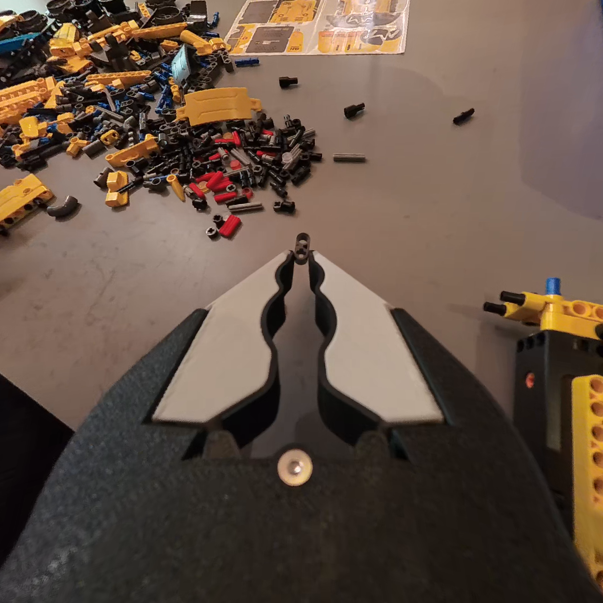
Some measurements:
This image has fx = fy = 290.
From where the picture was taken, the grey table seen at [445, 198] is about 19.0 cm away.
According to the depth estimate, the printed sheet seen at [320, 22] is 29.3 cm from the camera.
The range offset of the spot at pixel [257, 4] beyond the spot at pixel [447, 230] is 14.5 cm.
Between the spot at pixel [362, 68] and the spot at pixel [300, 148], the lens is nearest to the spot at pixel [300, 148].
